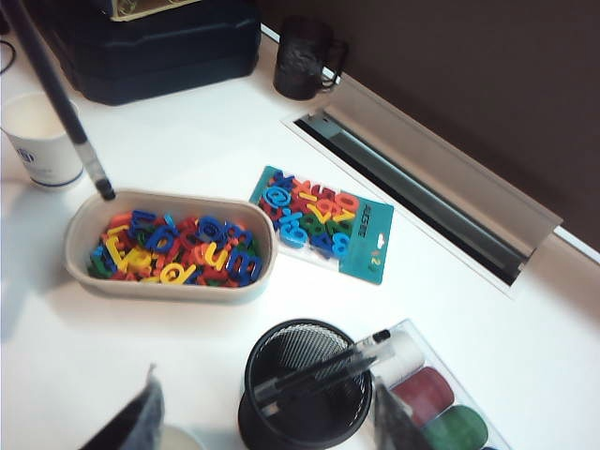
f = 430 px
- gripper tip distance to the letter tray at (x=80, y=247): 360 mm
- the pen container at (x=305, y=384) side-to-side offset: 5 mm to the right
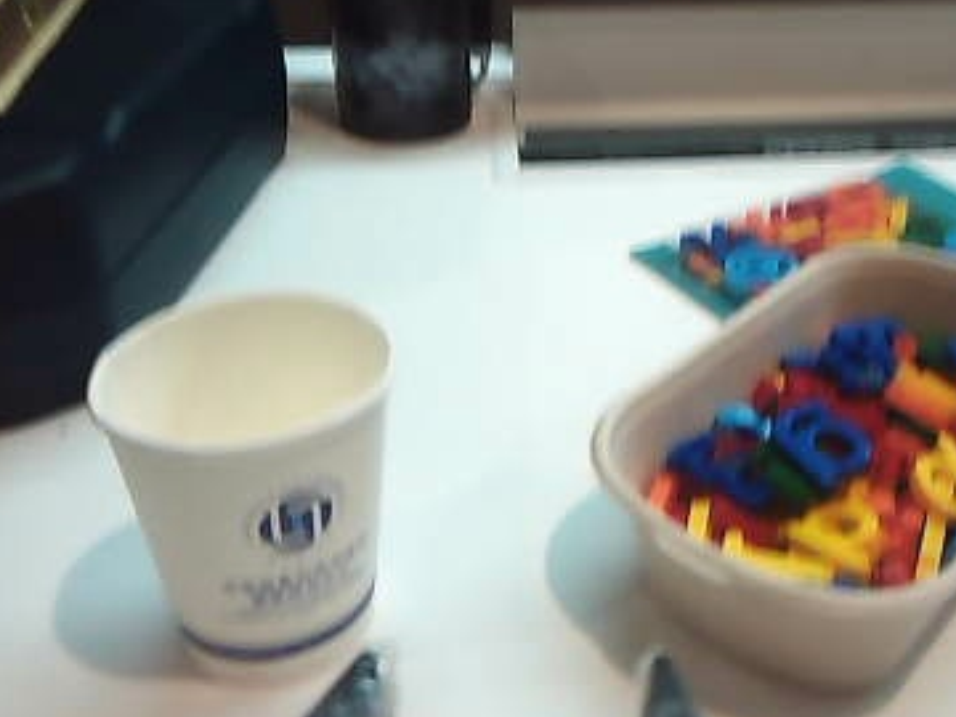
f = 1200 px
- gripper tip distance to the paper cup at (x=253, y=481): 211 mm
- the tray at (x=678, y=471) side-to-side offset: 22 mm to the right
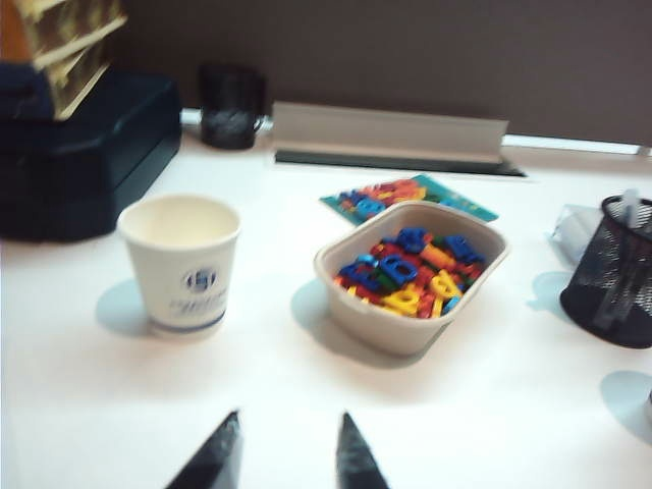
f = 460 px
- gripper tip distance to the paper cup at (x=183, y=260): 200 mm
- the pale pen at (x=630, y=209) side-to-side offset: 232 mm to the right
